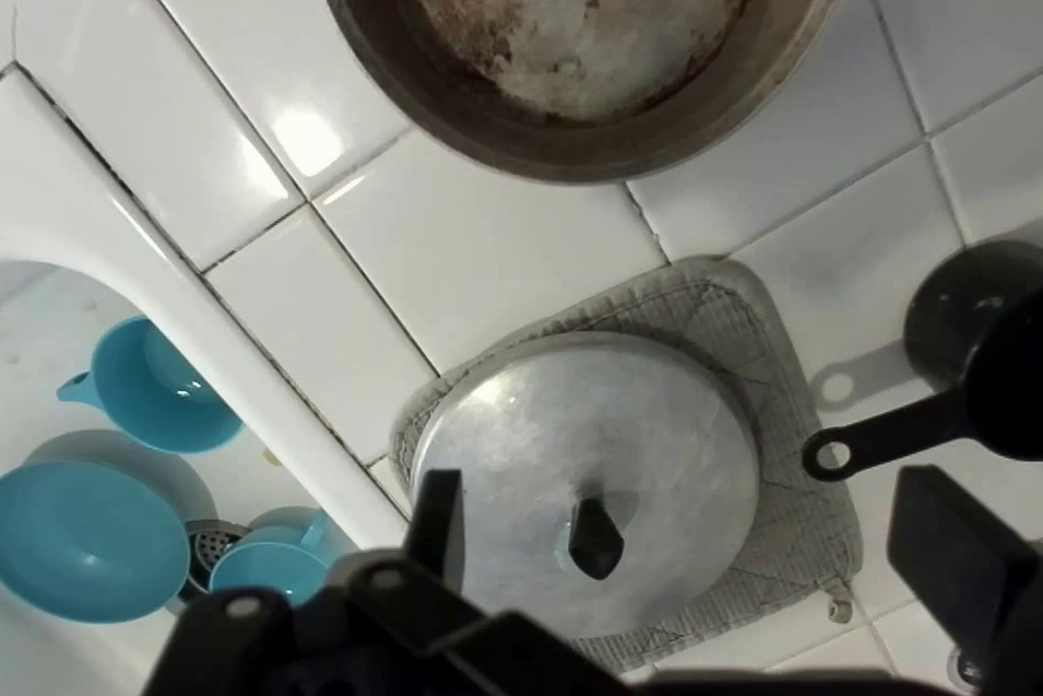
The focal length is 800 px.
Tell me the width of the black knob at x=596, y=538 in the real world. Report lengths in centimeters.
Roughly 2.2cm.
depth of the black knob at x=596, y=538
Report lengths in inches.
Roughly 12.3in.
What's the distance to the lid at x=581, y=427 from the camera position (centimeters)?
Roughly 32.6cm.
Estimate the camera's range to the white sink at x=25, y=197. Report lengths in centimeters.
Roughly 31.5cm.
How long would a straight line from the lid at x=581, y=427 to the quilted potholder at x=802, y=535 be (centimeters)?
Roughly 13.7cm.
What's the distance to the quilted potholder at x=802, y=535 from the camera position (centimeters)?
Roughly 38.6cm.
